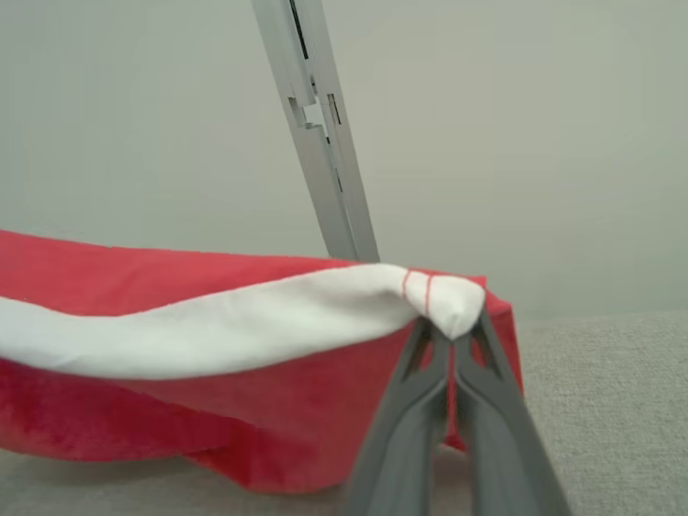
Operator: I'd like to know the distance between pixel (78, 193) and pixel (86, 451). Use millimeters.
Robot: 598mm
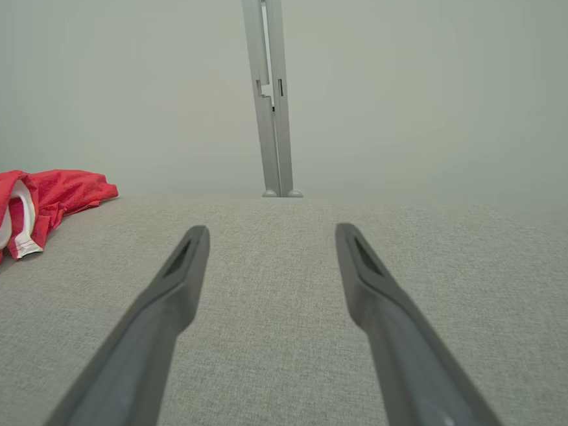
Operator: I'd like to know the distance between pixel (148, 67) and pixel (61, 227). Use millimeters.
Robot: 464mm
